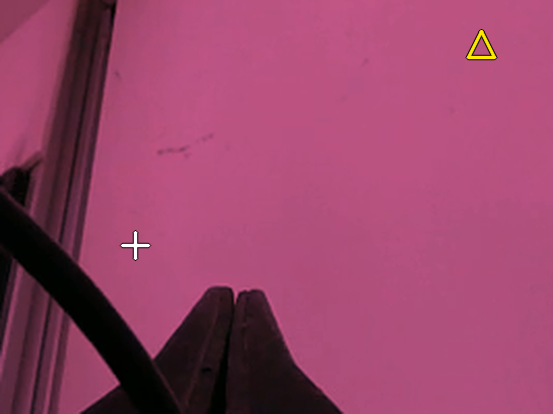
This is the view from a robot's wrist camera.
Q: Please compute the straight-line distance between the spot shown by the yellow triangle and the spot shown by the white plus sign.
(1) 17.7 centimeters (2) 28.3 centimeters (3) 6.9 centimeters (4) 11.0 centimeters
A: 1
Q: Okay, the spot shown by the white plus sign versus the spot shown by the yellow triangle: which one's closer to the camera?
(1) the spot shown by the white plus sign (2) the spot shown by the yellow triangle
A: 2
